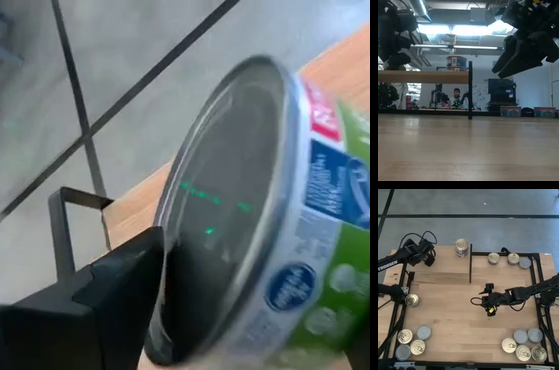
The vertical component of the green-labelled tin at [288, 215]'s offset from the gripper axis, in the wrist image, is 28 millimetres up.
